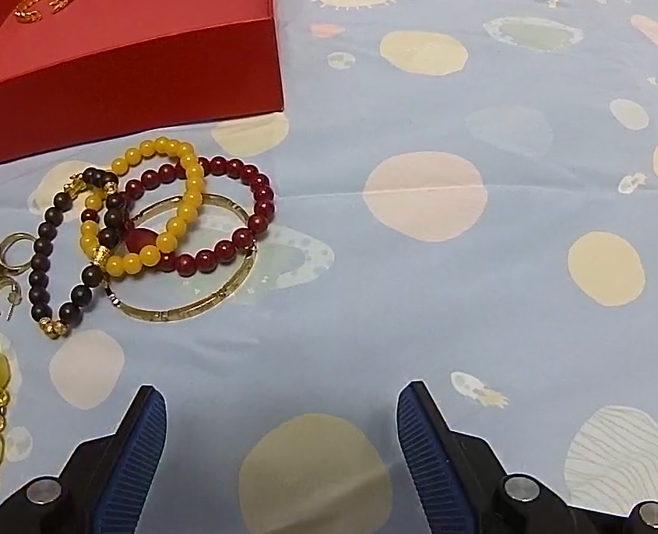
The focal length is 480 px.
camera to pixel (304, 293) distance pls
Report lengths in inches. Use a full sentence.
Looking through the camera, pixel (304, 293) is about 6.5 in away.
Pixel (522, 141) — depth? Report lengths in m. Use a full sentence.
Pixel (522, 141) appears at a camera distance of 0.203 m.
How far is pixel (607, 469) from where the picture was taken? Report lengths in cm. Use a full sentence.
Pixel (607, 469) has a depth from the camera of 12.9 cm.
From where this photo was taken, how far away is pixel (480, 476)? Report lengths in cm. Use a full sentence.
Relative to the camera, pixel (480, 476) sits at a depth of 8.4 cm.
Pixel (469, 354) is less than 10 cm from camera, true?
no
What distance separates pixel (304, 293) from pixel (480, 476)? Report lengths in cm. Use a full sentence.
Pixel (480, 476) lies at a distance from pixel (304, 293) of about 9.6 cm.
